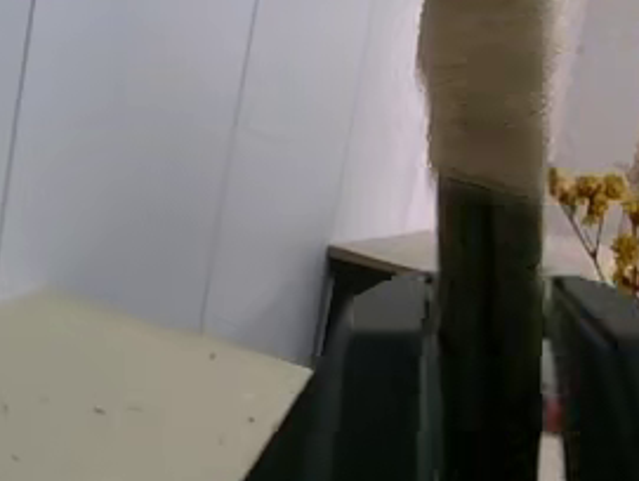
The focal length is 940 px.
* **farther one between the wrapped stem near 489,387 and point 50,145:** point 50,145
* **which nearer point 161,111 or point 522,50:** point 522,50
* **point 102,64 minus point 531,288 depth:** 0.797 m
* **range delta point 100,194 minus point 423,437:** 0.857 m
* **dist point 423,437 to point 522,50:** 0.036 m
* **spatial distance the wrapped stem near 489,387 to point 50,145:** 0.819 m
